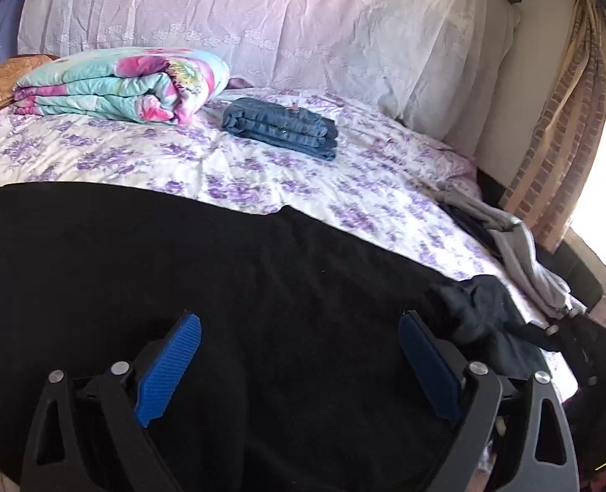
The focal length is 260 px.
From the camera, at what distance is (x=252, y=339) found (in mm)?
132

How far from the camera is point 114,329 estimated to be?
3.76 inches

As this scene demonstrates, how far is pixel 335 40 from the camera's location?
60.1 centimetres

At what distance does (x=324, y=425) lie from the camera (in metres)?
0.11

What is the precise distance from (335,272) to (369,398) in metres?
0.11

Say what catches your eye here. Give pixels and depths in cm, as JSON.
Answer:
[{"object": "turquoise-and-pink floral blanket", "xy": [121, 86], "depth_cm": 28.1}]

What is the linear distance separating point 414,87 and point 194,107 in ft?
2.38

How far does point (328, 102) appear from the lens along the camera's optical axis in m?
0.68

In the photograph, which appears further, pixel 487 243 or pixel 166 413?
pixel 487 243

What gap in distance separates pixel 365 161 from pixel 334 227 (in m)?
0.44

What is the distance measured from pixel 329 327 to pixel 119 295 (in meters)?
0.13

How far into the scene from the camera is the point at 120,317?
0.10 meters

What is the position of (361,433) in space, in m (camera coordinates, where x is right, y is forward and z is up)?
(0.032, 0.111, -0.102)

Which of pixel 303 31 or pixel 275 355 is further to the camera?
pixel 303 31

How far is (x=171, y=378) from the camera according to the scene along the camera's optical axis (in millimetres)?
77

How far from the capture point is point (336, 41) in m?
0.60

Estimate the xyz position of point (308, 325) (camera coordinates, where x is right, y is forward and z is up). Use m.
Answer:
(0.004, 0.158, -0.050)

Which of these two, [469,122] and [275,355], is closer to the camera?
[275,355]
